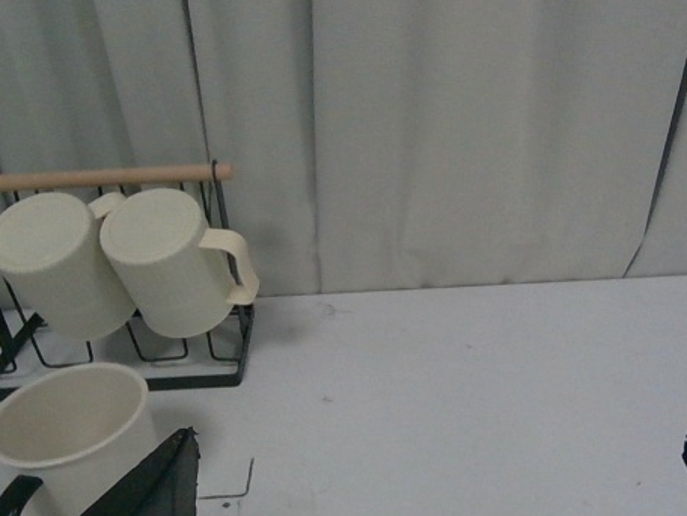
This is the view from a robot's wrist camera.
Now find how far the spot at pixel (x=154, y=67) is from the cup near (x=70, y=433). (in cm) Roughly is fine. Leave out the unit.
29

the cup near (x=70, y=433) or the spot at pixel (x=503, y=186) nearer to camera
cup near (x=70, y=433)

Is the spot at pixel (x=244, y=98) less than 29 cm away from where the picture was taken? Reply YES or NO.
NO.

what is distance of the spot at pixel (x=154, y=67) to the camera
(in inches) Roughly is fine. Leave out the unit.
20

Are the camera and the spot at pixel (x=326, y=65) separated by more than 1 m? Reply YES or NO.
NO.

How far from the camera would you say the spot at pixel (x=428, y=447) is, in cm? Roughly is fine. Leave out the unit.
44

